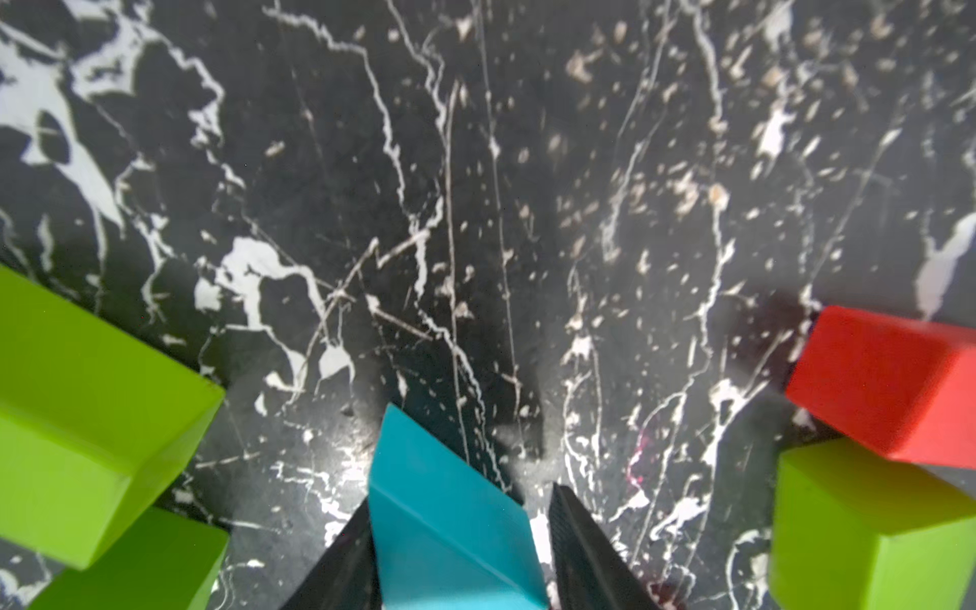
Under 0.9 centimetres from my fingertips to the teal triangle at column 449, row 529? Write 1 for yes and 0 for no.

0

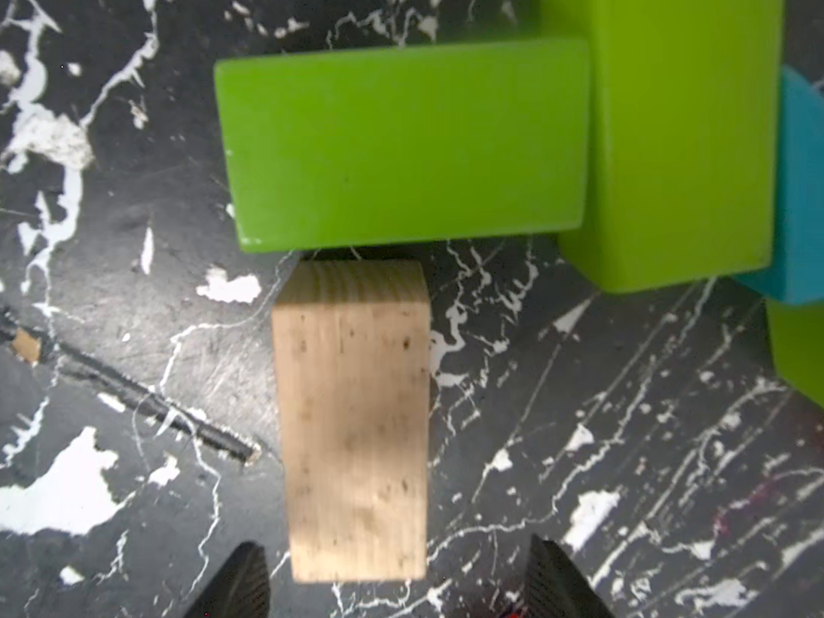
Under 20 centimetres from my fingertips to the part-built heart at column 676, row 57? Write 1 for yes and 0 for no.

1

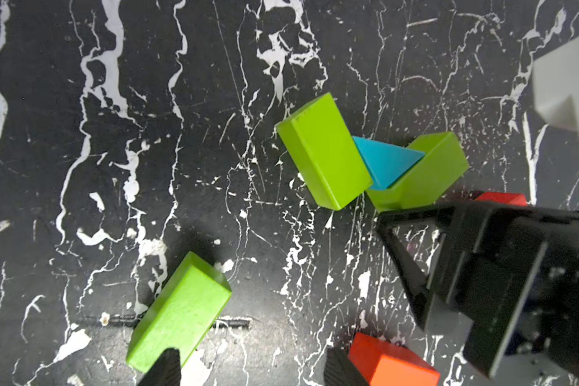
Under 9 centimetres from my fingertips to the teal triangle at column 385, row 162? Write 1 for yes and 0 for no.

0

